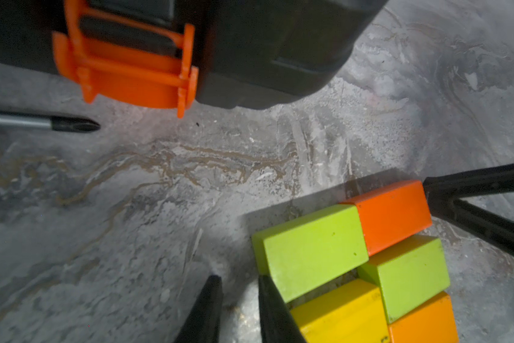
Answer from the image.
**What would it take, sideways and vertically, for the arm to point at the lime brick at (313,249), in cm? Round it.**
4 centimeters to the right / 1 centimeter up

